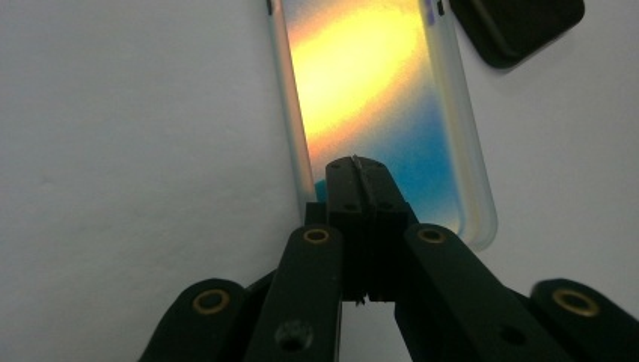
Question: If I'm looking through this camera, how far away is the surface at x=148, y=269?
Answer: 9.2 centimeters

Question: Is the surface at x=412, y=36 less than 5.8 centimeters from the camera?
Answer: no

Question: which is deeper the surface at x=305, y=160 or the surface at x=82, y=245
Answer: the surface at x=305, y=160

